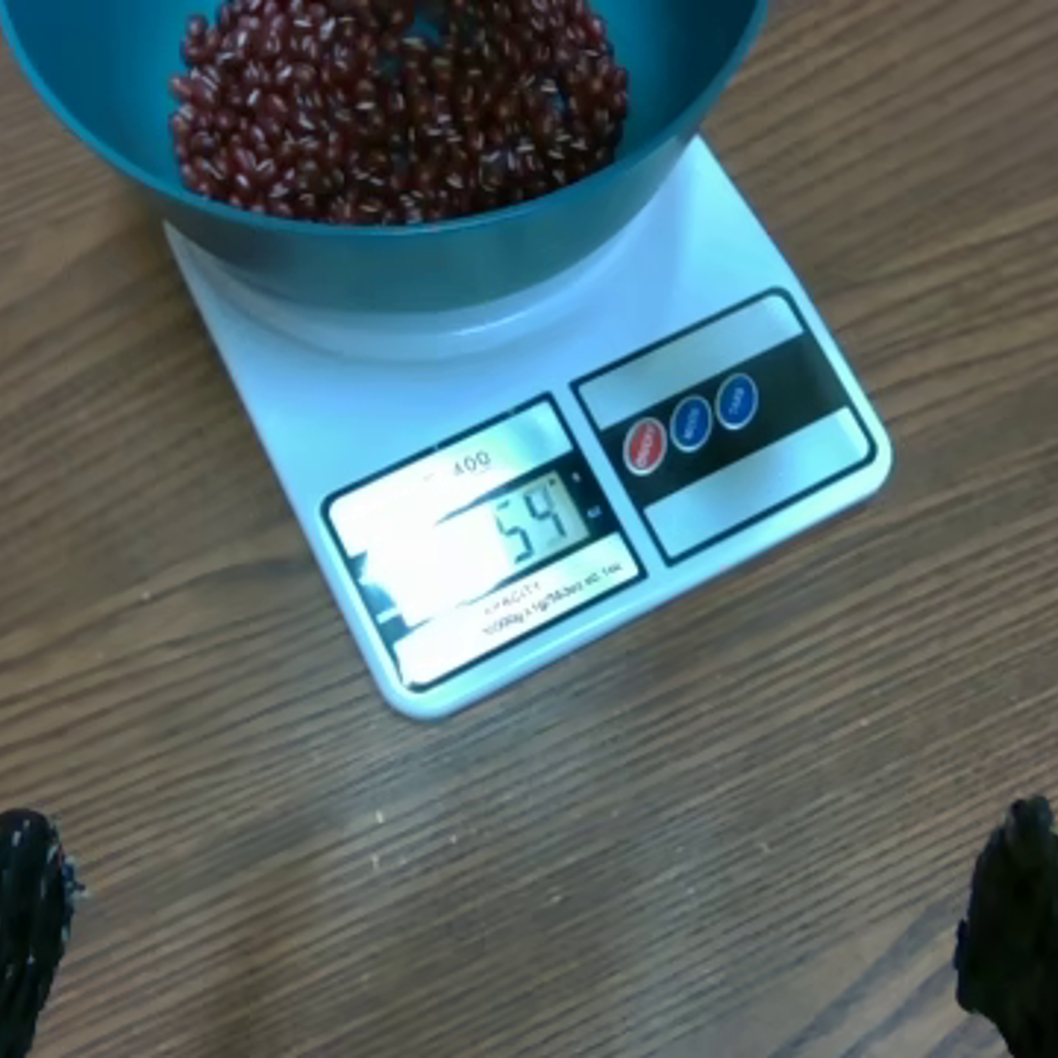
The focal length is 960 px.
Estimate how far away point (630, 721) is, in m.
0.25
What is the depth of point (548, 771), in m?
0.25
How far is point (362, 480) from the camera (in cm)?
24.7
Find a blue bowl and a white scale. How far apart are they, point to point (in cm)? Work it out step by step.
Blue bowl: at (98, 45), depth ≈ 21.8 cm
White scale: at (548, 451), depth ≈ 25.1 cm
Gap in the image plane ≈ 13.8 cm
Depth gap = 25.1 − 21.8 = 3.3 cm
Distance = √(gap in the image plane² + depth gap²) = √(13.8² + 3.3²) = 14.2 cm
